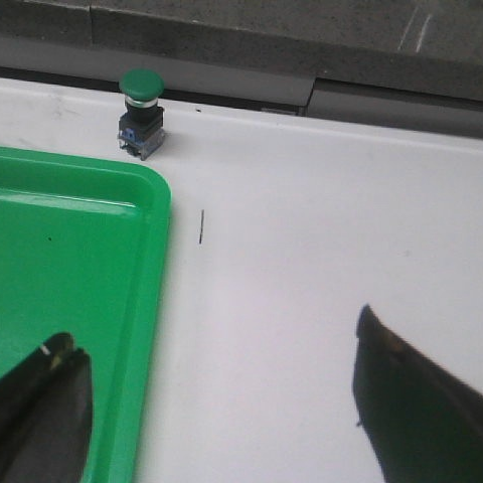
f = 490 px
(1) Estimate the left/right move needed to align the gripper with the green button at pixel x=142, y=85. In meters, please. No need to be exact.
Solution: left by 0.06
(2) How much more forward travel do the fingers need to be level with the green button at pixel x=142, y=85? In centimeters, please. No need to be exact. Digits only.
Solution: 34
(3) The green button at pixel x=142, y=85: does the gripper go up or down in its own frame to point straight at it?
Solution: up
